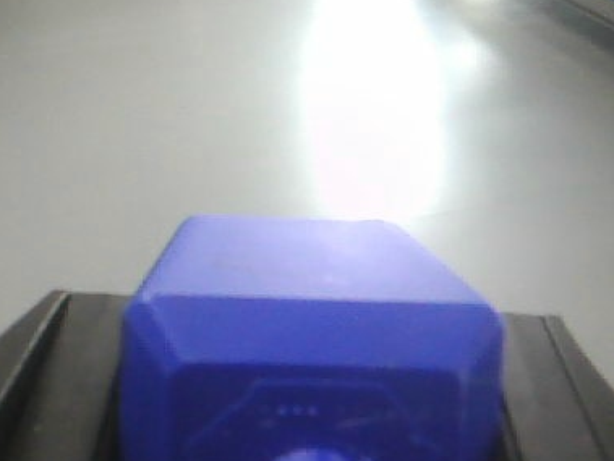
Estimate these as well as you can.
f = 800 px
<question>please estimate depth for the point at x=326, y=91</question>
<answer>2.53 m.</answer>
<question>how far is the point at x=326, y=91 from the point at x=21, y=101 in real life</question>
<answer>It comes to 1.00 m.</answer>
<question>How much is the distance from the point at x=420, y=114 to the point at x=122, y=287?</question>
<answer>About 1.07 m, straight-line.</answer>
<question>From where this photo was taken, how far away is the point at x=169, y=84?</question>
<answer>Roughly 2.65 m from the viewpoint.</answer>
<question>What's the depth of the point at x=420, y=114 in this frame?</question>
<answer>Depth: 2.37 m.</answer>
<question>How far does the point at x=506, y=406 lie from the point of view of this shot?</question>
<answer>It's roughly 0.09 m from the lens.</answer>
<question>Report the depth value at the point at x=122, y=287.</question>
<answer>About 1.76 m from the camera.</answer>
